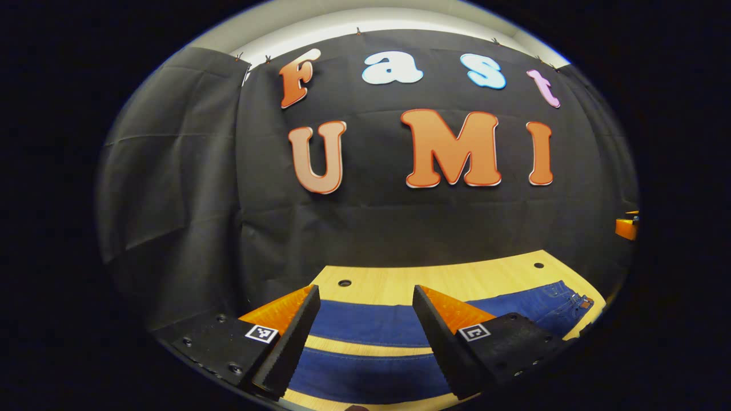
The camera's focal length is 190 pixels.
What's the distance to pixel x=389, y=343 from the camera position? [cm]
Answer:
The camera is 35 centimeters from pixel x=389, y=343.
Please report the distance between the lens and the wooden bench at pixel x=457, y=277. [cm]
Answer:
It's 64 centimeters away.
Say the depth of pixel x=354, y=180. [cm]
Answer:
Roughly 70 centimeters from the viewpoint.
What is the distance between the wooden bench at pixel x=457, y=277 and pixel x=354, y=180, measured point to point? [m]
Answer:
Just about 0.62 meters.
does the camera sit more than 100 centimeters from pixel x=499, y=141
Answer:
no
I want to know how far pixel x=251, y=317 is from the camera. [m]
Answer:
I'd estimate 0.08 meters.
